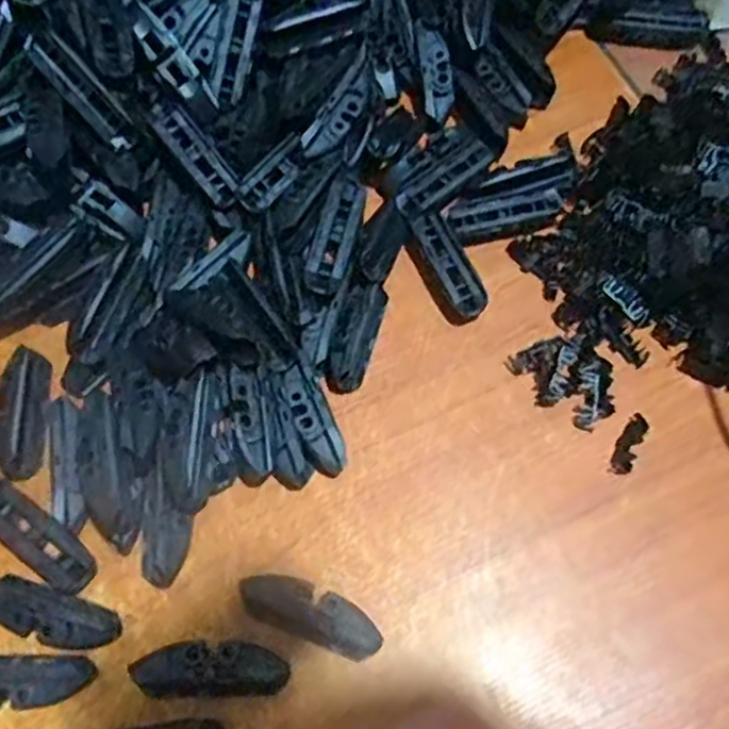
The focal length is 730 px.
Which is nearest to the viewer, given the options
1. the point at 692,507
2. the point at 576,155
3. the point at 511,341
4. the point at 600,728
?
the point at 600,728

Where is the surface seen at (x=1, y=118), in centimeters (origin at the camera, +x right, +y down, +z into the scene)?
(-20.3, -13.7, 42.2)

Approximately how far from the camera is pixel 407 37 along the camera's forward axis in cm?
48.5

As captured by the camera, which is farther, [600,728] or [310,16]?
[310,16]

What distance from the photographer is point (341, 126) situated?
1.435ft

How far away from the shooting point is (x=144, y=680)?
338 millimetres

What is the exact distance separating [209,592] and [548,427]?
199mm

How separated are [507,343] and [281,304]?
0.428 ft

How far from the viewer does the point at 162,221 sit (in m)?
0.436

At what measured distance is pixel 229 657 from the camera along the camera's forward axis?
0.336 metres

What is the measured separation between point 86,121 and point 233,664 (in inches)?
12.14

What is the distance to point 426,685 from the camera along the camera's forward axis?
34.5 cm

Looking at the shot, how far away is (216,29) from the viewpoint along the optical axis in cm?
45.0

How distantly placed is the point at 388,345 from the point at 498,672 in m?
0.184

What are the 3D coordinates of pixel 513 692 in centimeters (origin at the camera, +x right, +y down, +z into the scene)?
(7.2, 15.7, 34.4)

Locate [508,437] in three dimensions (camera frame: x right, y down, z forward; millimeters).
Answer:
(79, 41, 398)

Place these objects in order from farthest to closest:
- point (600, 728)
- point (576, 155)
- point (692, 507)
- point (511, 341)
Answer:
point (576, 155), point (511, 341), point (692, 507), point (600, 728)

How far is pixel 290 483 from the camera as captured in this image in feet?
1.266

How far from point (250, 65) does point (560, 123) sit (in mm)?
204

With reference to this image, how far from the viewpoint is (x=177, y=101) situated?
43.5cm

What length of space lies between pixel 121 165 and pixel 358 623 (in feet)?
0.948

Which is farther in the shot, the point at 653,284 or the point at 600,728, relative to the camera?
the point at 653,284
